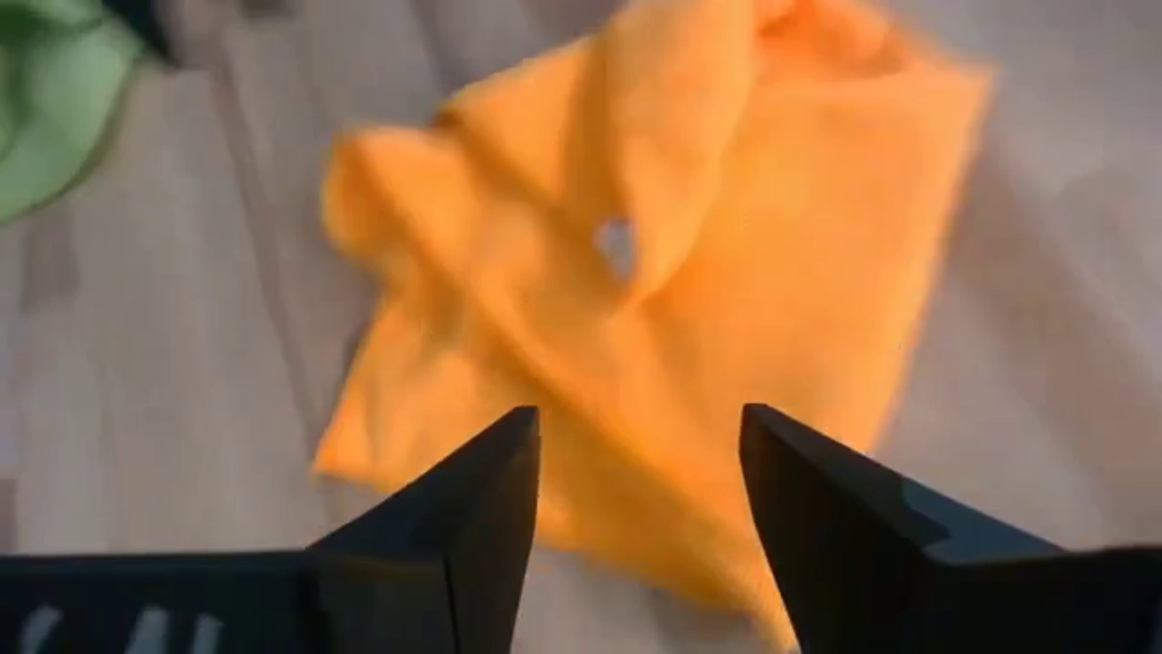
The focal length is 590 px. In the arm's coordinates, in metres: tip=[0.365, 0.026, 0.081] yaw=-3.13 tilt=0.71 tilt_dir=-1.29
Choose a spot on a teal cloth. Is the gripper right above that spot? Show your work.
Teal cloth: pixel (69, 51)
Where the gripper would land: (682, 469)
Offset right in the image ≈ -0.279 m
Offset up in the image ≈ 0.196 m
Image right, in the arm's axes = (cos(yaw), sin(yaw)) = (cos(-3.13), sin(-3.13)) = (-1.000, -0.012)
Image up, in the arm's axes = (-sin(yaw), cos(yaw)) = (0.012, -1.000)
Move = offset right × image right + offset up × image up = -0.279 × (-1.000, -0.012) + 0.196 × (0.012, -1.000) = (0.281, -0.193) m
New position = tip + move = (0.365, 0.026) + (0.281, -0.193) = (0.646, -0.167) m
Length of the move = √(0.281² + (-0.193)²) = 0.341 m
Lined up (within 0.02 m)? 0.341 ≥ 0.02, so no
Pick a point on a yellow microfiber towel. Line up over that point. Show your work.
Yellow microfiber towel: pixel (748, 128)
Where the gripper would land: (682, 469)
Offset right in the image ≈ 0.029 m
Offset up in the image ≈ 0.118 m
Image right, in the arm's axes = (cos(yaw), sin(yaw)) = (cos(-3.13), sin(-3.13)) = (-1.000, -0.012)
Image up, in the arm's axes = (-sin(yaw), cos(yaw)) = (0.012, -1.000)
Move = offset right × image right + offset up × image up = 0.029 × (-1.000, -0.012) + 0.118 × (0.012, -1.000) = (-0.028, -0.118) m
New position = tip + move = (0.365, 0.026) + (-0.028, -0.118) = (0.337, -0.092) m
Length of the move = √((-0.028)² + (-0.118)²) = 0.121 m
Already lined up (within 0.02 m)? 0.121 ≥ 0.02, so no
